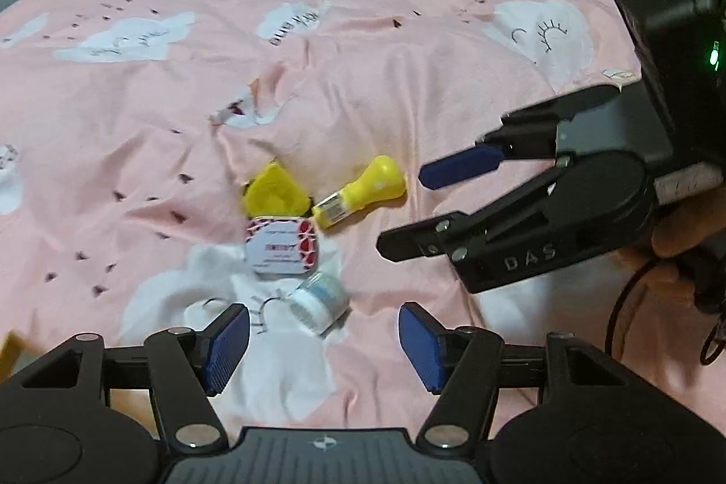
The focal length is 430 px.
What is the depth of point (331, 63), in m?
0.412
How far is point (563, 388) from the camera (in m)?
0.067
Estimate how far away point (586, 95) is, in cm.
18.8
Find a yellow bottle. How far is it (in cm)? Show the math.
Pixel: (380, 182)
Endpoints: (312, 208), (401, 171)
Size in the image = sqrt((401 - 312)**2 + (208 - 171)**2) = 96 px
Physical size ~ 8.1 cm
Distance = focal length * physical size / size in the image = 430 * 8.1 / 96 = 36.3 cm
